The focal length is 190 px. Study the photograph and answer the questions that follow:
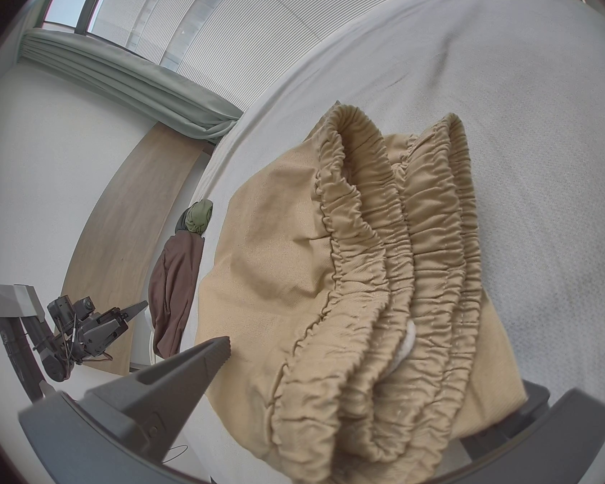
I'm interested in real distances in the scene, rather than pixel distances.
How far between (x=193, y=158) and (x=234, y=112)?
1.341 feet

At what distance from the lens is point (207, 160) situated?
118.3 centimetres

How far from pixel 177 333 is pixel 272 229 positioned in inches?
14.39

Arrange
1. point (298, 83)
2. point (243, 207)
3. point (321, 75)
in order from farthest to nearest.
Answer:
point (298, 83) → point (321, 75) → point (243, 207)

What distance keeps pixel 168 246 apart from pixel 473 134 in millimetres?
679

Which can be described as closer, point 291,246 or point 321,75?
point 291,246

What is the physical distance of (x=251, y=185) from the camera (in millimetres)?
171

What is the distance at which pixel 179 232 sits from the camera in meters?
0.514

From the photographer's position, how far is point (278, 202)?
137 millimetres

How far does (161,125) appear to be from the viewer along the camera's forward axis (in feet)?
3.182

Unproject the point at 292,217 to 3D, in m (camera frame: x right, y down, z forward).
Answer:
(-0.007, -0.017, 0.126)

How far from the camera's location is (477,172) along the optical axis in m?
0.069

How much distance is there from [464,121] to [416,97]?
5.4 centimetres

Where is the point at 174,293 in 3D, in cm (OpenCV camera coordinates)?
(-30.7, 12.1, 39.0)

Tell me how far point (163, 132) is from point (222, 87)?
1.602 feet

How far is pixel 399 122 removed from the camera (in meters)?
0.119

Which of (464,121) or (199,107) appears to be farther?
(199,107)

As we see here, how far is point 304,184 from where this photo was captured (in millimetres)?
125

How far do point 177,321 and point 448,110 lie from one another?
51.4 centimetres

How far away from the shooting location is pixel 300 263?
11.0 cm

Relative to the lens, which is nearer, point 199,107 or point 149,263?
point 149,263

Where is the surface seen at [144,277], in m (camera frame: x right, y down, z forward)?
(-0.758, 0.166, 0.734)

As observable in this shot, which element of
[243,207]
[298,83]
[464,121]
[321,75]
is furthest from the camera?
[298,83]
